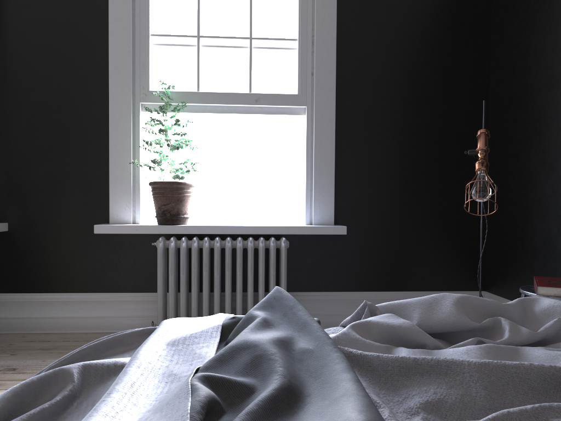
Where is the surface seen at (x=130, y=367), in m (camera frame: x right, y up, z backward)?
(-0.35, -0.34, -1.12)

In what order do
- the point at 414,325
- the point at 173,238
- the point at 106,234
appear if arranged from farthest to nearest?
the point at 106,234
the point at 173,238
the point at 414,325

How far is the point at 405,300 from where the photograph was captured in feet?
5.05

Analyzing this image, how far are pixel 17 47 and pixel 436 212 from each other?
149 inches

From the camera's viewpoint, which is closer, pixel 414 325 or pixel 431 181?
pixel 414 325

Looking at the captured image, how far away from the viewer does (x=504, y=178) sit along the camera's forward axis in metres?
4.01

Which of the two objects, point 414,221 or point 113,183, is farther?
point 414,221

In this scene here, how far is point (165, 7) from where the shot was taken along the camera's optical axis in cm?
396

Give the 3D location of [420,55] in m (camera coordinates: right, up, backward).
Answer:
(1.21, 1.43, -4.22)

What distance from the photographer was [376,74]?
13.8 feet

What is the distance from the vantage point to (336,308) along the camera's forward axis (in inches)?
166

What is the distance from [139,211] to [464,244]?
2816 mm

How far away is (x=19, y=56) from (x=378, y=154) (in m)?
3.10

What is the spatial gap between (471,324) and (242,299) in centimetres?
294

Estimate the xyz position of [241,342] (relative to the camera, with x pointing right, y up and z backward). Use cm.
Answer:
(-9, -29, -114)

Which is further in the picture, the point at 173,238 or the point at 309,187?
the point at 309,187

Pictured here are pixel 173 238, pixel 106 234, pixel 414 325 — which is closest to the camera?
pixel 414 325

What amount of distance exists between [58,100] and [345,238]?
8.77ft

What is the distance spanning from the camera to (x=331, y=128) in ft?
13.3

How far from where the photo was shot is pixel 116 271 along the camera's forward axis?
409 centimetres

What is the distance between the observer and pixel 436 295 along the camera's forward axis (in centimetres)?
149

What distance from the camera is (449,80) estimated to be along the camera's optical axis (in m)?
4.24

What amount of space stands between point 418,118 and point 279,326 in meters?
3.37
